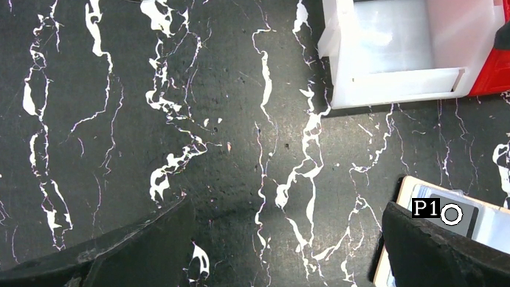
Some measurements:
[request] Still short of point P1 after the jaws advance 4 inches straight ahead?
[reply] Nope.
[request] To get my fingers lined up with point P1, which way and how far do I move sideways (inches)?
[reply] Right 5.8 inches.
